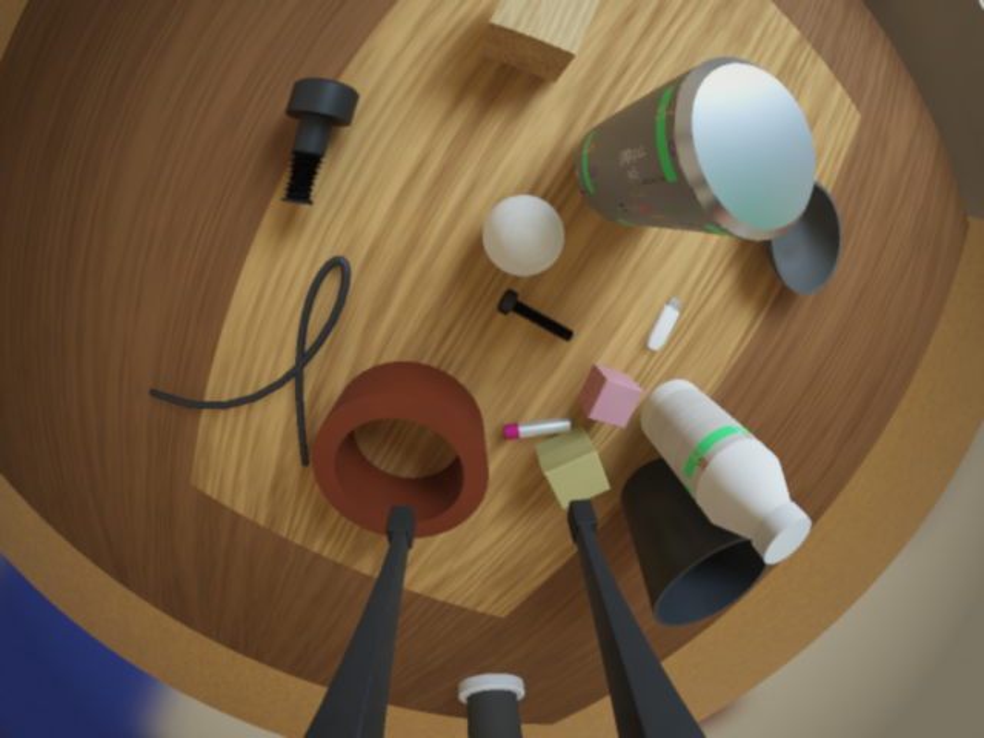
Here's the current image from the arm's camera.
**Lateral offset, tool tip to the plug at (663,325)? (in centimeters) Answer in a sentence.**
To line the gripper up with the plug at (663,325), it needs to move 11.5cm right.

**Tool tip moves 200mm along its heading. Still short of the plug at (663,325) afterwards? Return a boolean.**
False

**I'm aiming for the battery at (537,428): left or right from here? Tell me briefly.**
The battery at (537,428) is positioned to the gripper's right.

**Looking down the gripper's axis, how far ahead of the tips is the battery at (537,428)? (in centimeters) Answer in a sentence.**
Depth-wise, along the approach, the battery at (537,428) lies in front of the fingers by 10.1cm.

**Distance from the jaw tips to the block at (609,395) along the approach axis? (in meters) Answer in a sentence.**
Along where the gripper points, the separation between its tips and the block at (609,395) is 0.085m.

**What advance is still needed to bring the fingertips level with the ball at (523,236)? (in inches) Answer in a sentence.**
To be level with the ball at (523,236), the gripper must still advance 2.7in.

